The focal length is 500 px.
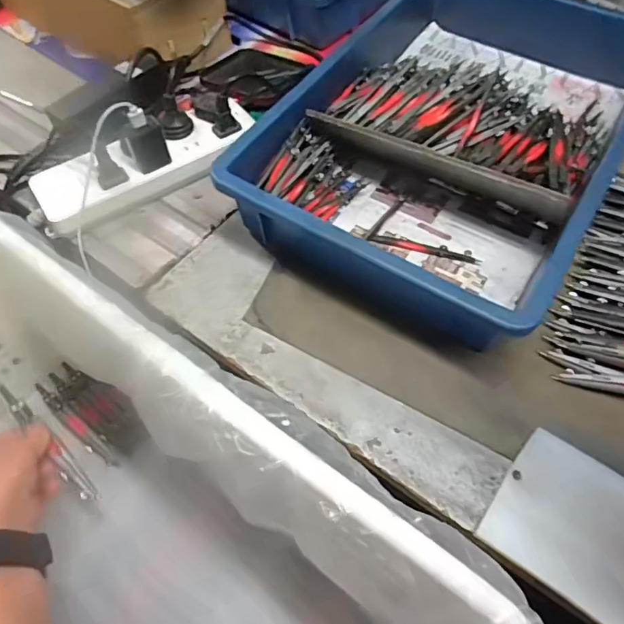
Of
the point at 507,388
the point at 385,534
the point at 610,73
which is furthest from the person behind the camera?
the point at 610,73

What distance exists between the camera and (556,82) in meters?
0.598

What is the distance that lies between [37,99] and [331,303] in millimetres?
478

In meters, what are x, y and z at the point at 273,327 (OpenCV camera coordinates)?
(-0.033, 0.013, 0.433)

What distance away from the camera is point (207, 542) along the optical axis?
450 mm

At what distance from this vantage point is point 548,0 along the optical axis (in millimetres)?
580

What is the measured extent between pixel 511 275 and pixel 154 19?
1.547ft

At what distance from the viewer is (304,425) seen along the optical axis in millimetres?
382

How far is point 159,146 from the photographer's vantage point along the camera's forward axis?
1.634 feet

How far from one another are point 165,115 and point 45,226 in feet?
0.538

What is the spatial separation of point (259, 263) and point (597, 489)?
32.3 centimetres

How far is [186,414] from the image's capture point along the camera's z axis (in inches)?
11.88

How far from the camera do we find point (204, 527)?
1.498ft

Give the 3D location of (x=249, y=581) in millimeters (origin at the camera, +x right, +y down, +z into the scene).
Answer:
(-53, 227, 428)

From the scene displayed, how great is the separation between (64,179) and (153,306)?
0.177 meters

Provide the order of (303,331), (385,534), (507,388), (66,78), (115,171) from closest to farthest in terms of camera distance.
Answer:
(385,534) < (507,388) < (303,331) < (115,171) < (66,78)

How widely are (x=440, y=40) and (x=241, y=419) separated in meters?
0.577

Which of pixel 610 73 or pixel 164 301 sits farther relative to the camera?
pixel 610 73

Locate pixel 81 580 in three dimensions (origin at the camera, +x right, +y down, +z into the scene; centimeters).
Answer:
(-19.4, 22.6, 42.9)

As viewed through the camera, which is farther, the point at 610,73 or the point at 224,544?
the point at 610,73

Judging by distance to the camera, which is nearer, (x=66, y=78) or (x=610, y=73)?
(x=610, y=73)

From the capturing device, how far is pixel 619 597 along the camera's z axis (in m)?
0.322

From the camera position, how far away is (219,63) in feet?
2.052
